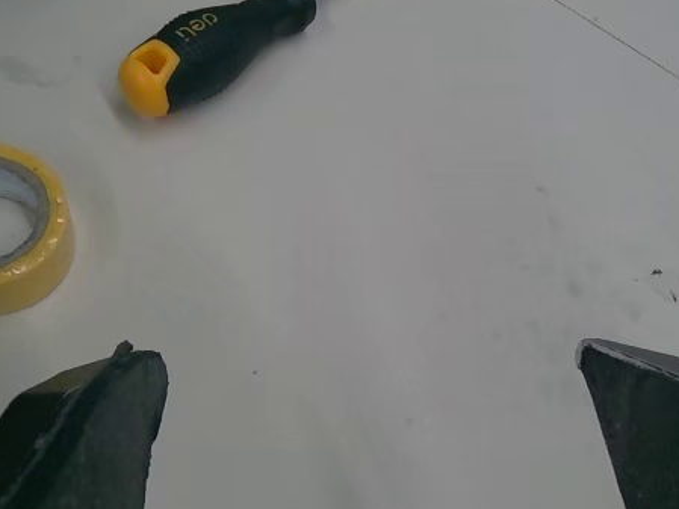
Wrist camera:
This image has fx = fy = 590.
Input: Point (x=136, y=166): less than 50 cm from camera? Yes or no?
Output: yes
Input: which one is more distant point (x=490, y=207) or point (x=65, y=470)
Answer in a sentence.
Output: Out of point (x=490, y=207) and point (x=65, y=470), the one further from the camera is point (x=490, y=207).
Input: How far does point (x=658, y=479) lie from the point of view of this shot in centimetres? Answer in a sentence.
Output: The depth of point (x=658, y=479) is 8 cm.
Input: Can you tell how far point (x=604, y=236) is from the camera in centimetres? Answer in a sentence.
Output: The depth at point (x=604, y=236) is 25 cm.
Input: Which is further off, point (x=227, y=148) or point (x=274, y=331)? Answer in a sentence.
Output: Between point (x=227, y=148) and point (x=274, y=331), the more distant from the lens is point (x=227, y=148).
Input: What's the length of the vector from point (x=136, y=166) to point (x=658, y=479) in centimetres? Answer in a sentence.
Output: The distance separating point (x=136, y=166) and point (x=658, y=479) is roughly 19 cm.
